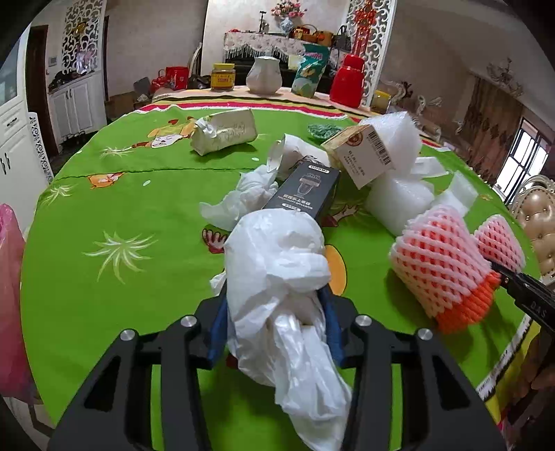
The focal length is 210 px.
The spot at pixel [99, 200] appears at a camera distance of 18.3 centimetres.
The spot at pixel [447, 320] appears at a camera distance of 11.5 centimetres.
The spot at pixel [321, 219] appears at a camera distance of 16.7 centimetres.
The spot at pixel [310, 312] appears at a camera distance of 8.9 centimetres.
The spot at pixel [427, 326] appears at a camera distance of 13.4 centimetres.
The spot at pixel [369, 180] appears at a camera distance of 20.1 centimetres.
